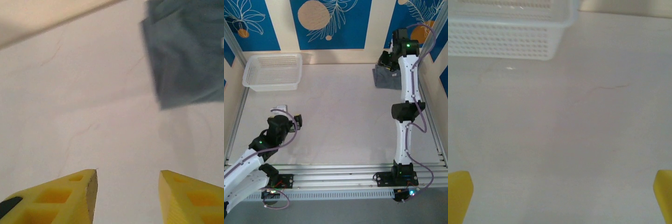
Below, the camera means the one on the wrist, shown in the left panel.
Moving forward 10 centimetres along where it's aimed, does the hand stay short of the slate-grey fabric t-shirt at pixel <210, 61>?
yes
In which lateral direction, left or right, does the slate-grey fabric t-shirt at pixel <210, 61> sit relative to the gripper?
right
